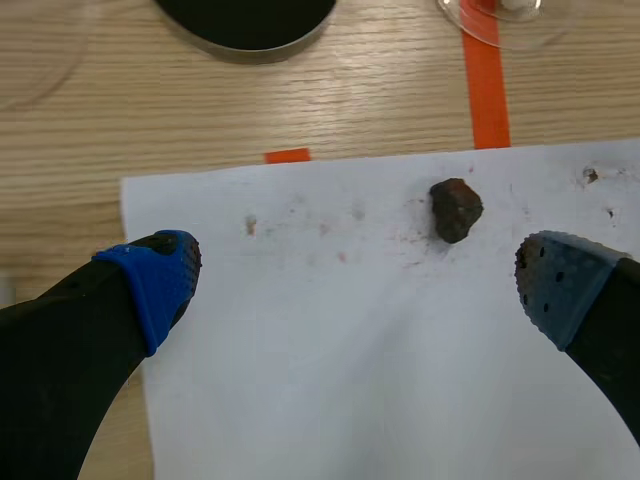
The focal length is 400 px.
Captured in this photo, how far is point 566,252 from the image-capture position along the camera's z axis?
8.6cm

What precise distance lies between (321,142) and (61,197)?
111 millimetres

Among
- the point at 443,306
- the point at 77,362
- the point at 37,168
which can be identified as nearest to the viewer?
the point at 77,362

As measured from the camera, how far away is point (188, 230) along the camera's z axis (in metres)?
0.17

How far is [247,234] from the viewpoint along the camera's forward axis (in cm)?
17.1

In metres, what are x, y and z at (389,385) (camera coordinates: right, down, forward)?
(0.031, 0.064, 0.182)

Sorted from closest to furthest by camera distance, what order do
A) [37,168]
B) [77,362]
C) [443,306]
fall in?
1. [77,362]
2. [37,168]
3. [443,306]

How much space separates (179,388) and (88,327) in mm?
103

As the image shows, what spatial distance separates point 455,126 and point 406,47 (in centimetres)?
4.4

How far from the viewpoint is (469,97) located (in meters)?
0.19

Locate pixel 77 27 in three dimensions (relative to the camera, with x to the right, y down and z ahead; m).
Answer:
(-0.102, -0.091, 0.161)

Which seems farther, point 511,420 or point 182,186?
point 511,420

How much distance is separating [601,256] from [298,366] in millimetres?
127

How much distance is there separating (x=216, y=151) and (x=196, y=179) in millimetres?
15

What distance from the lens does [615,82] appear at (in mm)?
209

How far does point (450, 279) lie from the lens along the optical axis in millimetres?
188

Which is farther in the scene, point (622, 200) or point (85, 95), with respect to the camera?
point (622, 200)

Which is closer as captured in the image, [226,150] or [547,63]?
[226,150]

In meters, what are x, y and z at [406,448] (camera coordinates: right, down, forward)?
(0.039, 0.095, 0.183)

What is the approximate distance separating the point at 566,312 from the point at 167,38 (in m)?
0.18

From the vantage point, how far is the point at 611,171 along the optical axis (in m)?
0.20

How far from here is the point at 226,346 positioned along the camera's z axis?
6.63 inches

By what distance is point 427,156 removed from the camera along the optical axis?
0.19 meters
